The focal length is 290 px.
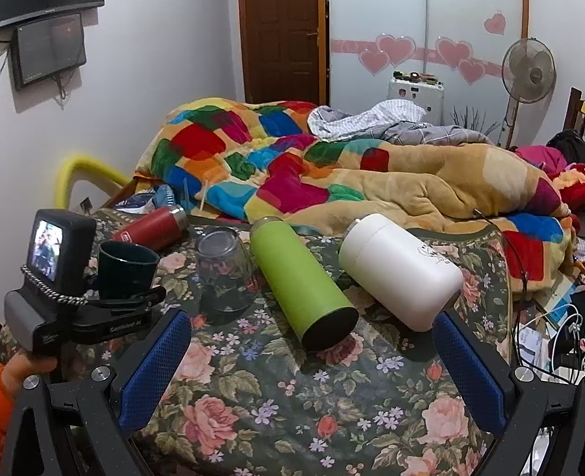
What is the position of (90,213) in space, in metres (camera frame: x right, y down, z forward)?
(-1.078, -0.120, 1.261)

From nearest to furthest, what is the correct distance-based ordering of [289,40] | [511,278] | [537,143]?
[511,278]
[537,143]
[289,40]

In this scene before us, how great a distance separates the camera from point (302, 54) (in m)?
2.308

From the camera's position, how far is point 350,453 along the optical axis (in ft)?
0.664

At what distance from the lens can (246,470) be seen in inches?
7.74

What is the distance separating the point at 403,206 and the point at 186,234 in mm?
469

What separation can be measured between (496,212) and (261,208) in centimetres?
55.4

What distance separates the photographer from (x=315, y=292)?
0.276 metres

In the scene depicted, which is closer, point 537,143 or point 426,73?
point 537,143

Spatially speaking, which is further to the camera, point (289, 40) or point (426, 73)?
point (289, 40)

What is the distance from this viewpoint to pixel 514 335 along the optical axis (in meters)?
0.396

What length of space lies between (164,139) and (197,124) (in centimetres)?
12.1

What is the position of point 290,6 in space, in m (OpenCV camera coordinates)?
(-0.052, -2.118, 2.024)

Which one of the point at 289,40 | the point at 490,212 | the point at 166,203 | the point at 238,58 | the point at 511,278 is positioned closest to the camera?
the point at 511,278

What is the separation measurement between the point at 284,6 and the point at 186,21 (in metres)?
0.963

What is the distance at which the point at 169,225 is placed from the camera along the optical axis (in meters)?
0.420

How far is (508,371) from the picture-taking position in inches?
2.58

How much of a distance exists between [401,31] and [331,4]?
1.748 feet

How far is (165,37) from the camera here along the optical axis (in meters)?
1.496

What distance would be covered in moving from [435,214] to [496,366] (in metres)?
0.562

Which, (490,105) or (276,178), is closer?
(276,178)

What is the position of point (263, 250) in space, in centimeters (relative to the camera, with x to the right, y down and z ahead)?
(-3.4, 1.5, 34.3)

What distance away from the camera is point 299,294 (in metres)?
0.282
